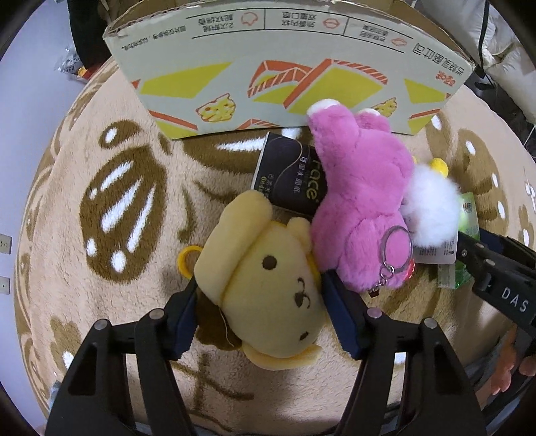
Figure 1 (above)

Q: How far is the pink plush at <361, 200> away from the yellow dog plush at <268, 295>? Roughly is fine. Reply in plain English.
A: A straight line from the pink plush at <361, 200> to the yellow dog plush at <268, 295> would be 0.06 metres long.
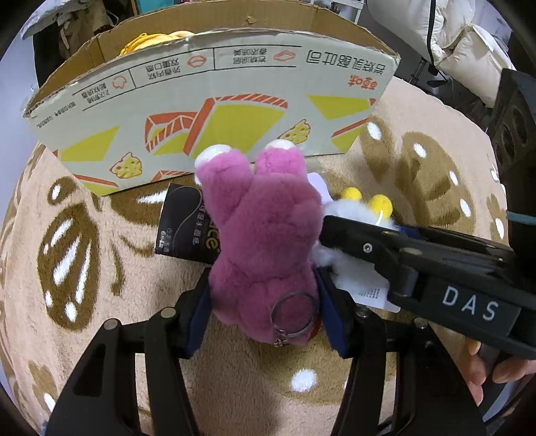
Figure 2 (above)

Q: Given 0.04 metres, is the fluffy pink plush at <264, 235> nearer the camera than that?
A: no
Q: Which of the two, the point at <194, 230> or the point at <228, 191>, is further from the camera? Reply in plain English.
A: Seen from the camera, of the point at <194, 230> and the point at <228, 191> the further one is the point at <194, 230>.
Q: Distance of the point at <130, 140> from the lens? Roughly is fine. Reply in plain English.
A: The depth at the point at <130, 140> is 0.10 metres.
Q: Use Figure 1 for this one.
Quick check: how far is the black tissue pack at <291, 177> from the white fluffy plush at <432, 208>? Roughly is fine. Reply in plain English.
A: The distance separating the black tissue pack at <291, 177> and the white fluffy plush at <432, 208> is roughly 0.09 metres.
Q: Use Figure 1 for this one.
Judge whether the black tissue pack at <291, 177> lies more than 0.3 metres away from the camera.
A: no
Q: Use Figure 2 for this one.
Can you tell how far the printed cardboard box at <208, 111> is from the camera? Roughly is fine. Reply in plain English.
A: By my estimate, the printed cardboard box at <208, 111> is 0.10 metres from the camera.
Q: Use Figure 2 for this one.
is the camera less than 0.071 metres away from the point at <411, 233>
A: no
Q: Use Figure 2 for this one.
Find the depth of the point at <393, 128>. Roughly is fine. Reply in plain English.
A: Relative to the camera, the point at <393, 128> sits at a depth of 0.20 metres.
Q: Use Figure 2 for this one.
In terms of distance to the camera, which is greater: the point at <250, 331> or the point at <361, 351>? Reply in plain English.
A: Between the point at <361, 351> and the point at <250, 331>, the one that lies farther from the camera is the point at <250, 331>.
